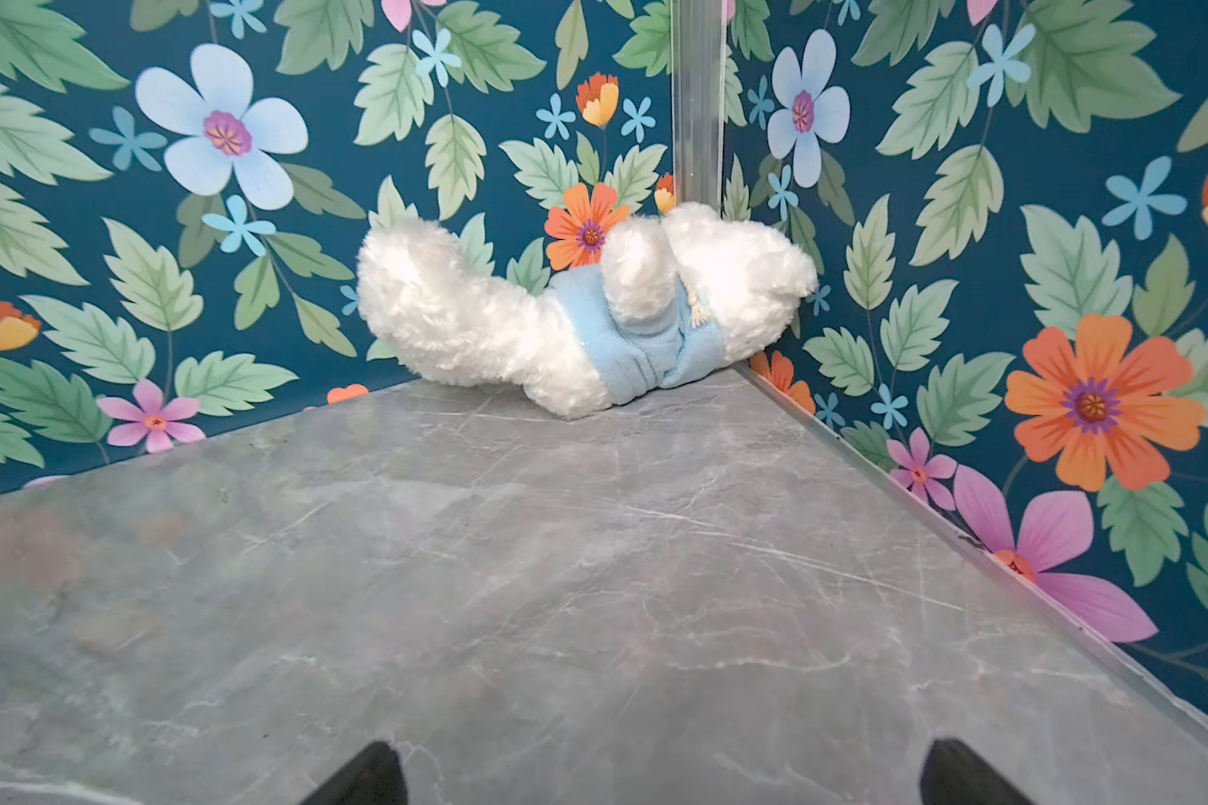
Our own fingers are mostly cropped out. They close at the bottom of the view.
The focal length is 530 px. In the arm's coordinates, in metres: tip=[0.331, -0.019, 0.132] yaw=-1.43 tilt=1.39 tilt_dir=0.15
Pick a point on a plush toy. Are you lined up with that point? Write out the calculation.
Plush toy: at (692, 290)
Going straight down, the gripper lands: below the picture
Error right in the picture ≈ 0.024 m
Error up in the picture ≈ 0.309 m
Picture right, in the arm's axes = (cos(yaw), sin(yaw)) = (cos(-1.43), sin(-1.43)) = (0.140, -0.990)
Picture up, in the arm's axes = (-sin(yaw), cos(yaw)) = (0.990, 0.140)
Move = error right × picture right + error up × picture up = 0.024 × (0.140, -0.990) + 0.309 × (0.990, 0.140) = (0.309, 0.020) m
Goal = tip + move = (0.331, -0.019) + (0.309, 0.020) = (0.640, 0.001) m
Distance to move = √(0.309² + 0.020²) = 0.310 m
Lined up (within 0.02 m)? 0.310 ≥ 0.02, so no
